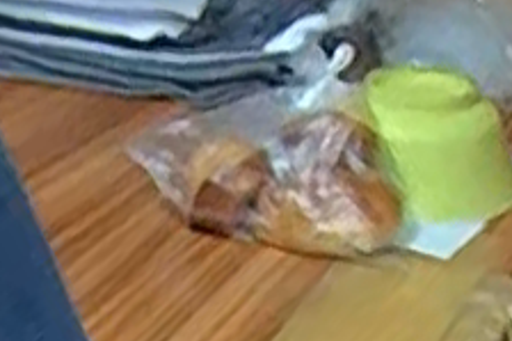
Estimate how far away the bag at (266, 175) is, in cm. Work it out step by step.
Edge pixels: (131, 159), (393, 187)
Real span ~ 15.5 cm
Span in the image = sqrt((393 - 131)**2 + (187 - 159)**2) = 263 px
Focal length ~ 1310 px
Distance = focal length * real span / span in the image = 1310 * 15.5 / 263 = 77.2 cm
